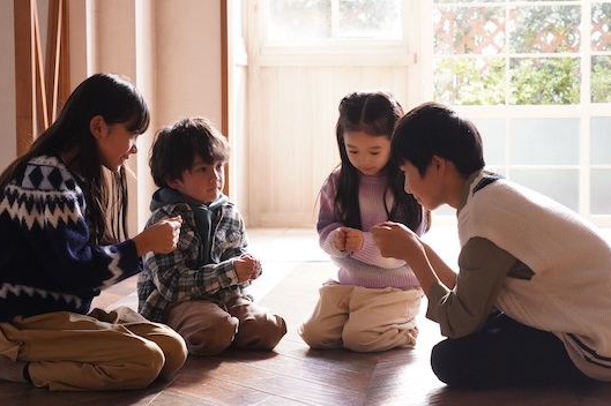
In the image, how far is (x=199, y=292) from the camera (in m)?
2.40

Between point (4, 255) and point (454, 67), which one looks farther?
point (454, 67)

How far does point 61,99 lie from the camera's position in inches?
144

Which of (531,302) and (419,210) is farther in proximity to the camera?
(419,210)

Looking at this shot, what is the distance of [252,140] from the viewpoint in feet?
17.9

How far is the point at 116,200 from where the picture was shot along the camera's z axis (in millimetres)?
2292

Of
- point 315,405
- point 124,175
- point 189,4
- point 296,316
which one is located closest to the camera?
point 315,405

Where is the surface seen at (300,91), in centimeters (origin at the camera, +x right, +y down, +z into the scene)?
(-3, -62, 542)

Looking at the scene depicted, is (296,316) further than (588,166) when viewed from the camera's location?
No

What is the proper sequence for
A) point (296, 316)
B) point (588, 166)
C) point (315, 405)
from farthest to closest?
point (588, 166) → point (296, 316) → point (315, 405)

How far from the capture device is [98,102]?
2.15 metres

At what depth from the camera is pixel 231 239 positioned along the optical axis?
2.49 m

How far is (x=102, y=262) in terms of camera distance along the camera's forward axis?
207 centimetres

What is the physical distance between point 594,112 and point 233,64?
2.03 metres

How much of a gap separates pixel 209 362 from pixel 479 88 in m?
3.54

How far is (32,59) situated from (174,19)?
3.67ft

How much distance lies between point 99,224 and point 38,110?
136 centimetres

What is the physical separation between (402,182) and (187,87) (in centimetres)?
208

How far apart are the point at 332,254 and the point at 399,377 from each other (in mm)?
445

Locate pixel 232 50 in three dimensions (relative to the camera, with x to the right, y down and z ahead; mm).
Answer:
(-338, -712, 4535)

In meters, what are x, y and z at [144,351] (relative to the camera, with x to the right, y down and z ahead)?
(-0.34, 0.31, 2.03)

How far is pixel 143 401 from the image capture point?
6.39 ft

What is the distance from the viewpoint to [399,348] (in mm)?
2424
